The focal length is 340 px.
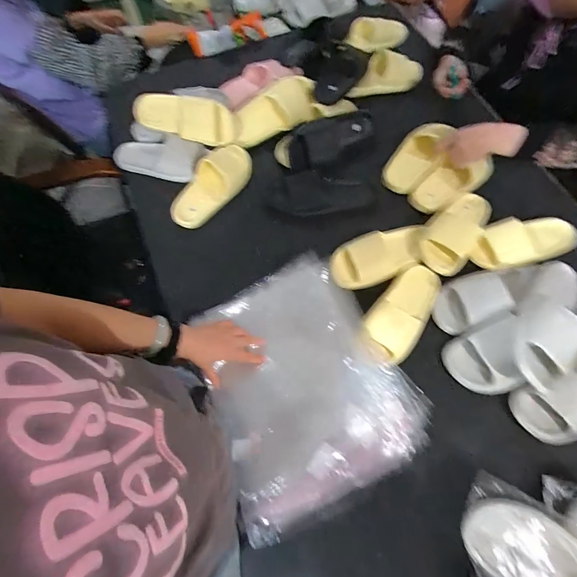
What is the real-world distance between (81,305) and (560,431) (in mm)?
813

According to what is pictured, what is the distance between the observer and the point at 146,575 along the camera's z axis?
245mm

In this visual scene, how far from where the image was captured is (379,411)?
1.996ft

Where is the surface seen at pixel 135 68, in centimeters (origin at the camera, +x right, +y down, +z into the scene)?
(-47.7, -68.7, 105.2)

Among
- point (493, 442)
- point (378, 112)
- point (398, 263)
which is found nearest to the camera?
point (493, 442)

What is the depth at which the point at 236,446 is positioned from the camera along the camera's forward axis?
59.5 centimetres

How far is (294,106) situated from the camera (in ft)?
2.87

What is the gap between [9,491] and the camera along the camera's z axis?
0.19 metres

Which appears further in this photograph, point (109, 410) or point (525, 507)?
point (525, 507)

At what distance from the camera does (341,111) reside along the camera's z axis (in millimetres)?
864

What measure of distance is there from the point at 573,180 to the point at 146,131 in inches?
51.69

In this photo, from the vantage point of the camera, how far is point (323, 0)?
1.25 metres

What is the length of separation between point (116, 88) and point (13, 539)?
4.078ft

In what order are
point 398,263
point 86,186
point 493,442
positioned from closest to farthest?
point 493,442 < point 398,263 < point 86,186

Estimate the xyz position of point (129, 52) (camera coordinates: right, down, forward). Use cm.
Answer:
(-48.1, -71.4, 101.9)

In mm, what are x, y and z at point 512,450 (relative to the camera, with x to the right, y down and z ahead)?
(395, 286, 595)

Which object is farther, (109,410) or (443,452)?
(443,452)

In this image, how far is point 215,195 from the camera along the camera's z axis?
0.82 m

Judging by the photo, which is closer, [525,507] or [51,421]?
[51,421]

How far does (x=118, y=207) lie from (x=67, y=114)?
55.1 centimetres

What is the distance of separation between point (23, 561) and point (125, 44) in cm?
126.1

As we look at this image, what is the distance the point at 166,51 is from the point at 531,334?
1.41 m

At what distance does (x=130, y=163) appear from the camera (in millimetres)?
860
